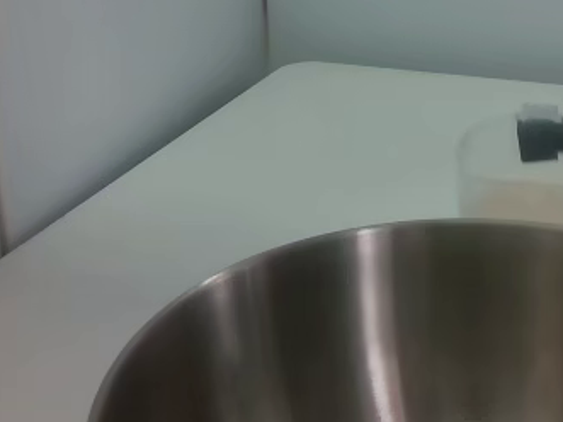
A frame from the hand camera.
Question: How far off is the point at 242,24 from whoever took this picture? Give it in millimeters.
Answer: 836 mm.

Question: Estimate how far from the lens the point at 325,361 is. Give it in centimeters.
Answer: 36.0 cm.

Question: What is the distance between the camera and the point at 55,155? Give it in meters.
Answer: 0.606 m.

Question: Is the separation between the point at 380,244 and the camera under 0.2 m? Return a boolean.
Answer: False

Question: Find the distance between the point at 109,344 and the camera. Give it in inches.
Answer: 18.9 in.

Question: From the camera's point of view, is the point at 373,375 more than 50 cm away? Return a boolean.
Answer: False

